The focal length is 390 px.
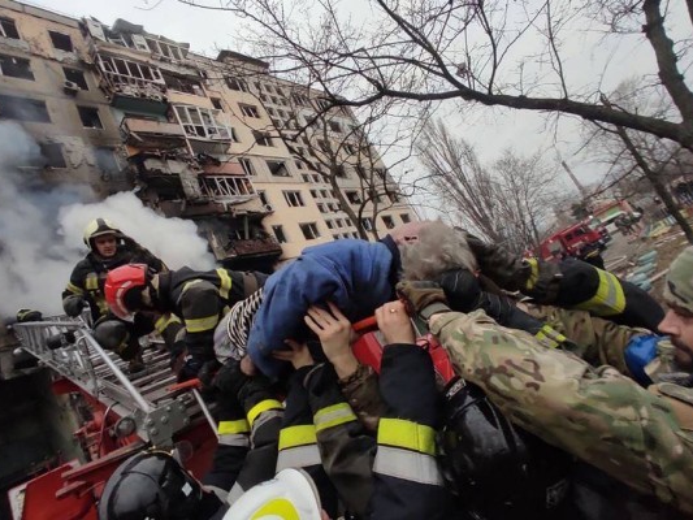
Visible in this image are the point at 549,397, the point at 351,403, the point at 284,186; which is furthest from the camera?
the point at 284,186

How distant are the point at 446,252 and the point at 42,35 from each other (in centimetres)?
2663

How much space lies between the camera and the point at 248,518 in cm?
129

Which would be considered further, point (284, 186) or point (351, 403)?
point (284, 186)

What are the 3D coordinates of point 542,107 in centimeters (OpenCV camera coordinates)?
(199, -156, 405)

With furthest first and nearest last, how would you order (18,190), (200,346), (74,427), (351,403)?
(18,190) → (74,427) → (200,346) → (351,403)

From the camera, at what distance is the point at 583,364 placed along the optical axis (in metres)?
1.14

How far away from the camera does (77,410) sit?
9471mm

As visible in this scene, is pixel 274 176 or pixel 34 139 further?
pixel 274 176

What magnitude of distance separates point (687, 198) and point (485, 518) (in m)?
27.7

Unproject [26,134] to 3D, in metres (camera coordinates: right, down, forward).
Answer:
(-13.96, -5.47, 16.59)

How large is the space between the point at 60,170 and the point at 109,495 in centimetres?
1951

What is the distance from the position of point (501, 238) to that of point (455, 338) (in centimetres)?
1411

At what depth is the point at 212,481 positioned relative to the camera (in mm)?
2214

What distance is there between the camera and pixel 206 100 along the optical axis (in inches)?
1016

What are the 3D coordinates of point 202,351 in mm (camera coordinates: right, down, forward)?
(-1184, 748, 3158)

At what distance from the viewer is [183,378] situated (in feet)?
13.6

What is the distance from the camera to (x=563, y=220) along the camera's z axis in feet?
173

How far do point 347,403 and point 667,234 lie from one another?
77.9ft

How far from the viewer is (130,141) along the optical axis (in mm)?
19671

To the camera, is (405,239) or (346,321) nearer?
(346,321)

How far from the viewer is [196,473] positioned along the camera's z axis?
11.9ft

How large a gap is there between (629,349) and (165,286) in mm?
3576
